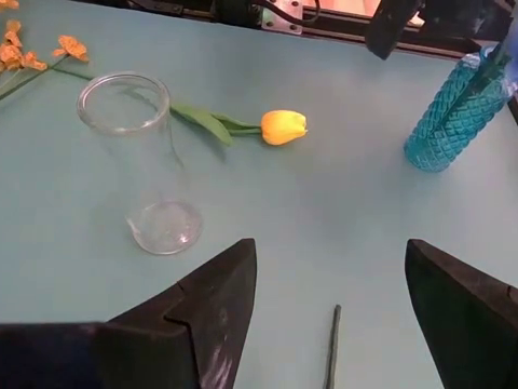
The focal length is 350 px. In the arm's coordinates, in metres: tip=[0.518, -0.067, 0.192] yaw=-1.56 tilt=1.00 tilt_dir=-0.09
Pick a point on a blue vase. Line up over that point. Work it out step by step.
Blue vase: pixel (455, 112)
Spot straight below the gripper: (276, 368)
Gap right in the picture: about 0.145 m
Gap up in the picture: about 0.197 m
Picture right, in the arm's axes = (cos(yaw), sin(yaw)) = (cos(-1.56), sin(-1.56)) = (0.011, -1.000)
Picture up, in the arm's axes = (-sin(yaw), cos(yaw)) = (1.000, 0.011)
Move = gap right * picture right + gap up * picture up = 0.145 * (0.011, -1.000) + 0.197 * (1.000, 0.011) = (0.199, -0.143) m
New position = tip + move = (0.518, -0.067) + (0.199, -0.143) = (0.717, -0.210) m
Length of the move = sqrt(0.199^2 + (-0.143)^2) = 0.245 m
Lined up to begin with (within 0.02 m)? 0.245 >= 0.02, so no
